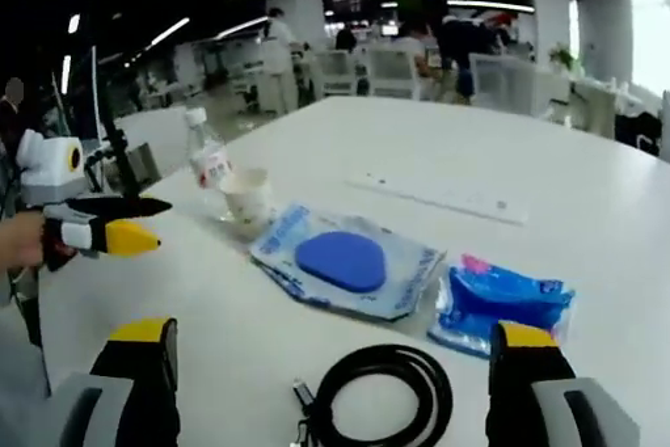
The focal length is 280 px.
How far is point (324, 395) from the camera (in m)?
0.18
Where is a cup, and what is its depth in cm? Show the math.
Pixel: (252, 207)
Endpoints: (229, 210), (272, 193)
Span in pixels = √((272 − 229)² + (210 − 193)²) = 46 px
Real span ≈ 6.0 cm
Distance = focal length × real span / span in pixels = 280 × 6.0 / 46 = 36.5 cm
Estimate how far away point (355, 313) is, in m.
0.25
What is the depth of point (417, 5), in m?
2.42
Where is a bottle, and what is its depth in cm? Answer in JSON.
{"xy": [206, 146], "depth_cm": 36.3}
